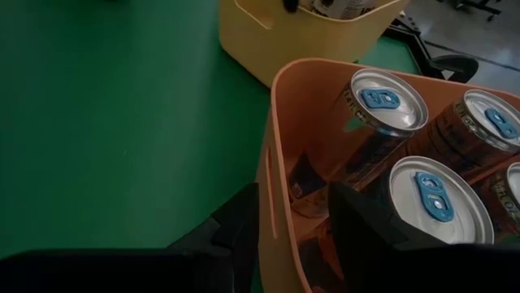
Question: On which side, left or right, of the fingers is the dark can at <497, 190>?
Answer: Right.

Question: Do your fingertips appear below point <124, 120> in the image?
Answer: Yes.

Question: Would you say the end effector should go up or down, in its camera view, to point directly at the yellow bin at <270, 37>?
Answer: Up.

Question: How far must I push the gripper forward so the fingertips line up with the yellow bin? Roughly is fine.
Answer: Approx. 20 cm.

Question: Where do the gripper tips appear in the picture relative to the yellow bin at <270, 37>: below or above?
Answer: Below.

